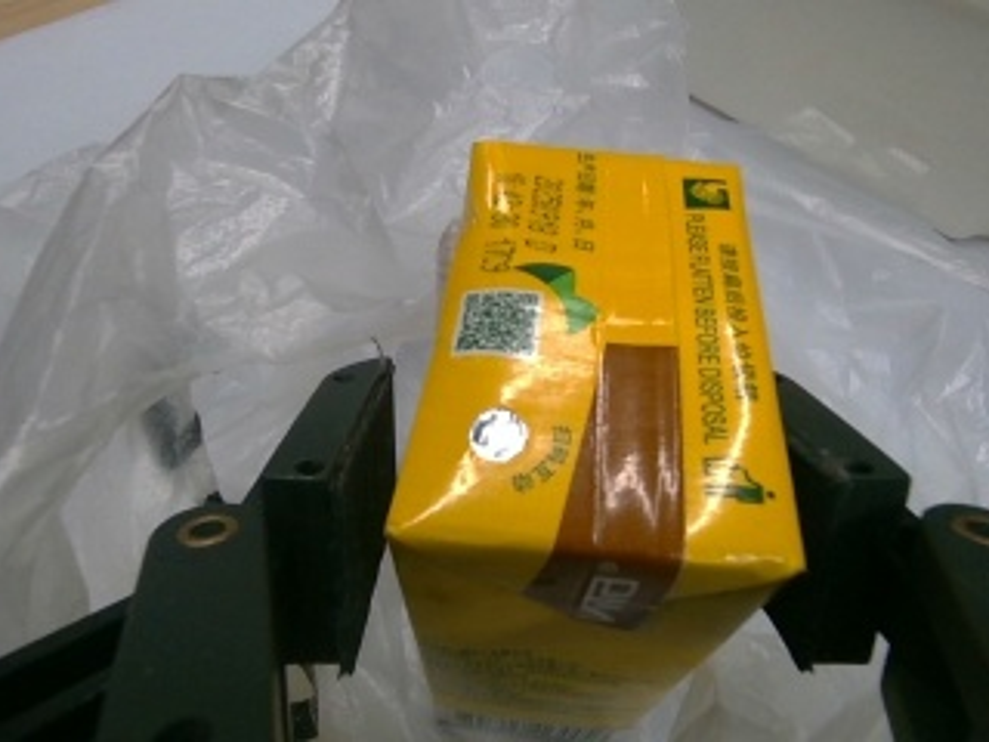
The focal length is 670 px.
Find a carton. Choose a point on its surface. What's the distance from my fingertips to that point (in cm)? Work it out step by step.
Where the fingertips would meet: pixel (537, 415), depth ≈ 11.4 cm
Carton: pixel (594, 517), depth ≈ 6.3 cm
Ahead = object depth - fingertip depth = 6.3 - 11.4 = -5.1 cm
Right of the fingertips ≈ 0.1 cm
Down from the fingertips ≈ 0.6 cm
Straight-line distance = sqrt(ahead^2 + right^2 + down^2) = sqrt((-5.1)^2 + 0.1^2 + 0.6^2) = 5.1 cm
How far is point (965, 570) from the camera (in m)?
0.060
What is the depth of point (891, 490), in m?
0.070
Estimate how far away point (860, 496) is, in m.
0.070
